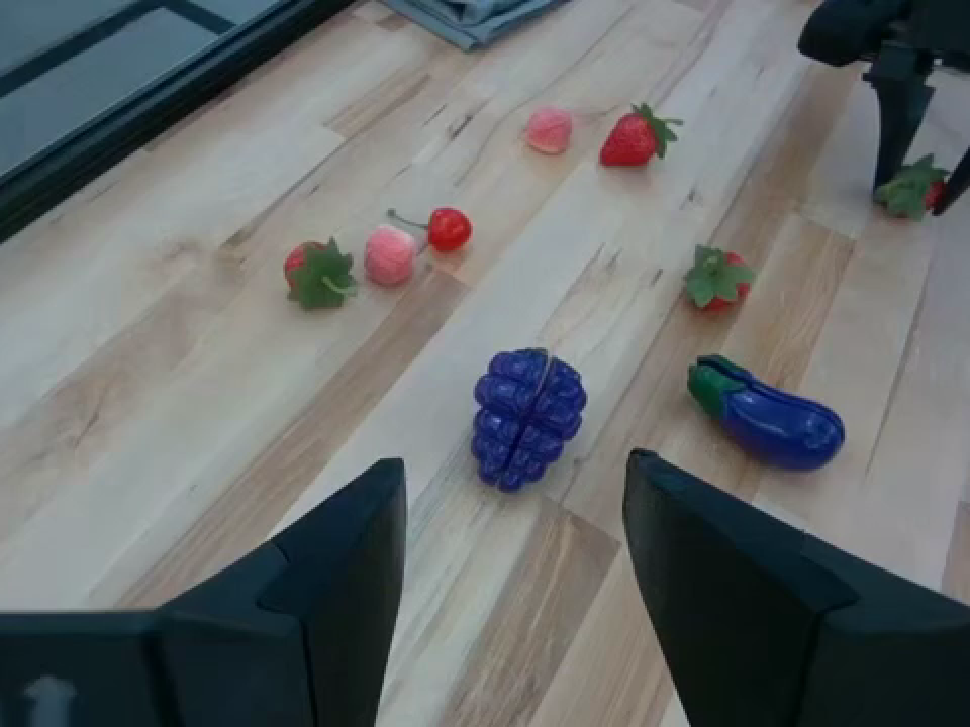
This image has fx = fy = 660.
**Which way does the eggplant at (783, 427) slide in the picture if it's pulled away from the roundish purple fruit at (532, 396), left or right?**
Right

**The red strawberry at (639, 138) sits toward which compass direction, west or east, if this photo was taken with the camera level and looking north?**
East

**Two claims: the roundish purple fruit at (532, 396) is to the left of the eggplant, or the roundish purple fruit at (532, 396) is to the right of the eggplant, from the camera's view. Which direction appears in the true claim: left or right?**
Left

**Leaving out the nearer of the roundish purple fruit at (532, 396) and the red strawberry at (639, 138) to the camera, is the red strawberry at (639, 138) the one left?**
Yes

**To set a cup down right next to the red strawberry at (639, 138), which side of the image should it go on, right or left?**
Right

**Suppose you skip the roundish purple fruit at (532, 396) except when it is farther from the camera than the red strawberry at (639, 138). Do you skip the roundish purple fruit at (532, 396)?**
Yes

